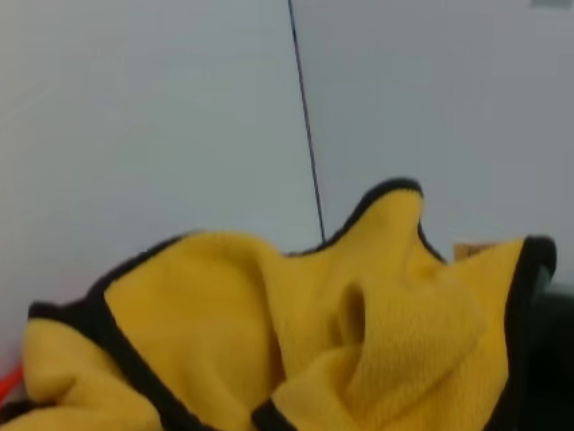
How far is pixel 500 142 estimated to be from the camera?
0.651m

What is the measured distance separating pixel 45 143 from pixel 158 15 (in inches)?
4.85

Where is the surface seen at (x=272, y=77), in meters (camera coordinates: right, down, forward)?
(-0.011, -0.104, 0.619)

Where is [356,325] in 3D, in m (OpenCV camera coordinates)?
(0.025, 0.040, 0.297)

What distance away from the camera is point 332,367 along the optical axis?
0.284 m

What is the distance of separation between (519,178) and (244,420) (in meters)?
0.443

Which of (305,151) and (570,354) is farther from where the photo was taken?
(305,151)

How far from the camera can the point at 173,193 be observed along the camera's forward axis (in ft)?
1.632

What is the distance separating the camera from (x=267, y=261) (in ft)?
1.081

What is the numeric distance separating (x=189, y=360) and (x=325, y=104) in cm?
39.6

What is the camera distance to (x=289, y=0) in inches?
24.87

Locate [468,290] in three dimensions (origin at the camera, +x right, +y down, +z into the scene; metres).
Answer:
(0.065, 0.027, 0.303)

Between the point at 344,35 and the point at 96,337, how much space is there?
39.0 cm

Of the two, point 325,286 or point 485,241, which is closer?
point 325,286

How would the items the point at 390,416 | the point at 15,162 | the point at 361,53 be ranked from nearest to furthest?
the point at 390,416, the point at 15,162, the point at 361,53

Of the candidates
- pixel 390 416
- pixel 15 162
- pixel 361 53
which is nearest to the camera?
pixel 390 416

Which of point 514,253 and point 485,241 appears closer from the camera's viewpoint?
point 514,253

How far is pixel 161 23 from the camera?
47.7 centimetres

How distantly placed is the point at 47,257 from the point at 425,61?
0.354m

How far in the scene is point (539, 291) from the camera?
32.5cm

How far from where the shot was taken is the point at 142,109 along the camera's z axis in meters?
0.464

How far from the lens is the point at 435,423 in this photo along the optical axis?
0.269 meters

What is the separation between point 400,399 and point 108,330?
0.376 feet
